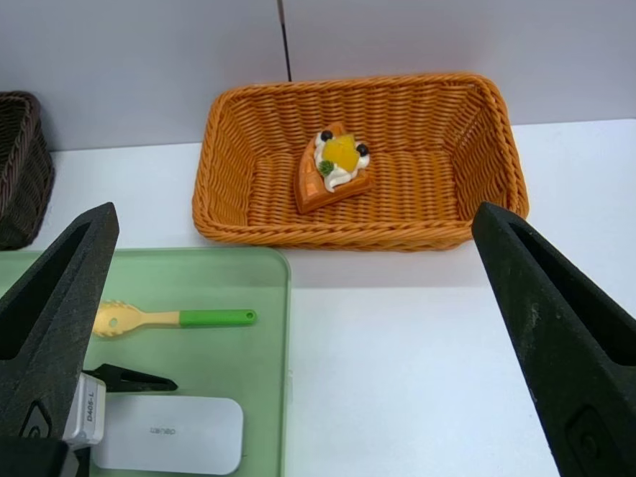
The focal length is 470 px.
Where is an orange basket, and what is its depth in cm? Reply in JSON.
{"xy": [426, 120], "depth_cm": 50.8}
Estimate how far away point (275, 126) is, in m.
0.540
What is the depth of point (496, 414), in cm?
38.8
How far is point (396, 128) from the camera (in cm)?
51.9
